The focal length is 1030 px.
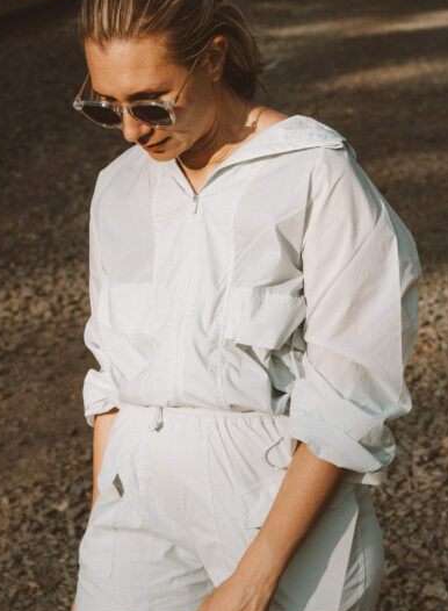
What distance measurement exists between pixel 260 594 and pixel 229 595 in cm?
5

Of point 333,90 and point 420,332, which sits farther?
point 333,90

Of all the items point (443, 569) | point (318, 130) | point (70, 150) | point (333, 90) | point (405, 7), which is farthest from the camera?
point (405, 7)

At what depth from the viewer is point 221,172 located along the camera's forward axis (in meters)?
1.77

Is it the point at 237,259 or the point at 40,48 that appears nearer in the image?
the point at 237,259

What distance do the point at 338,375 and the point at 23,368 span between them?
13.0ft

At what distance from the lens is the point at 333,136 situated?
1.72 m

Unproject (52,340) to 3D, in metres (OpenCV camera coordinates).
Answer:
(-0.95, 0.20, 5.72)

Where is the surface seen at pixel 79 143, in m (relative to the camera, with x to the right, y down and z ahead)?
(-1.30, -1.45, 9.28)

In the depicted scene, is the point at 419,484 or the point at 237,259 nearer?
the point at 237,259

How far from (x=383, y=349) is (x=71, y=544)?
254 cm

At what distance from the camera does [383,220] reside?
166 cm

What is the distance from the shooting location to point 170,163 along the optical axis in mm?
1847

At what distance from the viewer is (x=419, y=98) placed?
11.2m

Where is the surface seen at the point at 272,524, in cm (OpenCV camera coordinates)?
(8, 35, 164)

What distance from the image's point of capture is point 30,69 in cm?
1177

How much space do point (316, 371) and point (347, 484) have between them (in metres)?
0.21

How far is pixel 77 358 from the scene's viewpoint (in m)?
5.54

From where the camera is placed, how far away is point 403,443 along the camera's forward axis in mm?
4639

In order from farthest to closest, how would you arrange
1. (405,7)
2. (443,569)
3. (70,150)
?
1. (405,7)
2. (70,150)
3. (443,569)

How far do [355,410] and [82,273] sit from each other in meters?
5.10

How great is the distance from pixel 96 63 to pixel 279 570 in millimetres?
891

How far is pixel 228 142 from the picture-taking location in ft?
6.00
